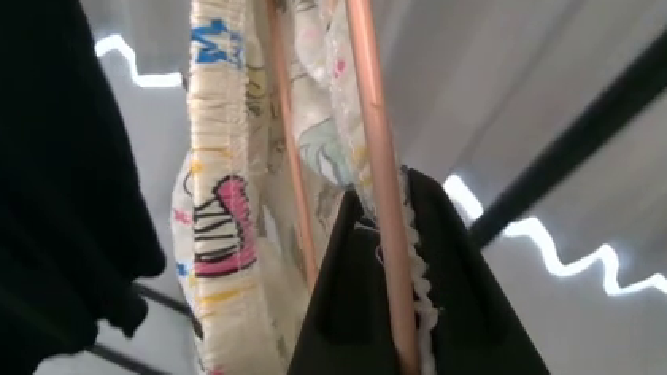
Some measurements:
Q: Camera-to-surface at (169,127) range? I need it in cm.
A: 131 centimetres
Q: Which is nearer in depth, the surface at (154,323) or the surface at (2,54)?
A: The surface at (2,54)
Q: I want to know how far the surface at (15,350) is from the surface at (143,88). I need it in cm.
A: 105 centimetres
